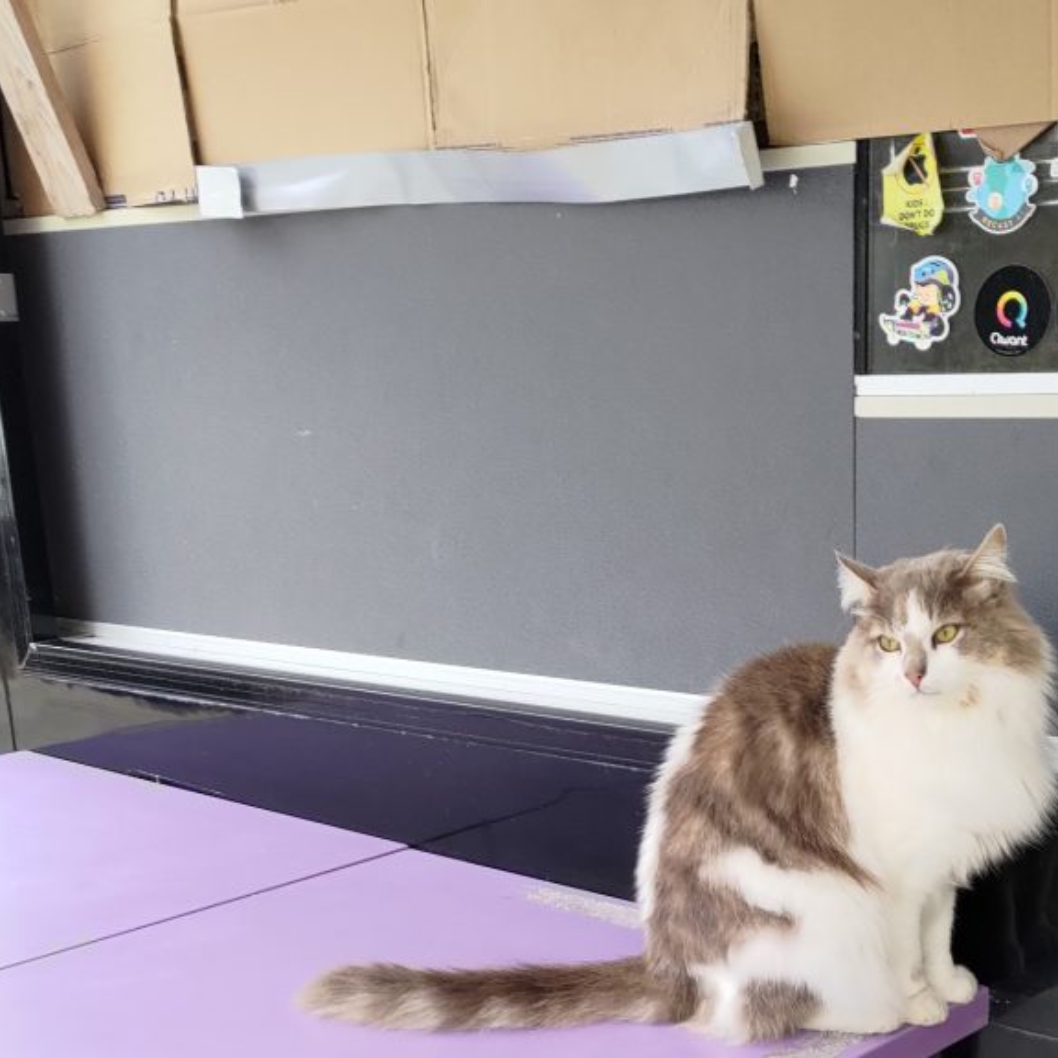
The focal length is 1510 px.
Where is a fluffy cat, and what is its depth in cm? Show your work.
Position in the image: (809, 831)
Opposite edges: (364, 1024), (1051, 651)
Size in the image = √((1051 - 364)² + (1024 - 651)²) = 782 px
Actual size ≈ 61.3 cm
Distance = focal length × actual size / size in the image = 1510 × 61.3 / 782 = 118.4 cm
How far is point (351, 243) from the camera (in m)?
1.664
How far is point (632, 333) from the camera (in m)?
1.495
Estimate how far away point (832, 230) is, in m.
1.354
